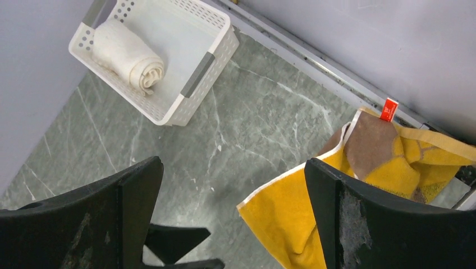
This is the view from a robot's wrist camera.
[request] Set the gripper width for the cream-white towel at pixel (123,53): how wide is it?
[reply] 8.5 cm.
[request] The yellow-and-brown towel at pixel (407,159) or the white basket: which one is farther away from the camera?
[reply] The white basket.
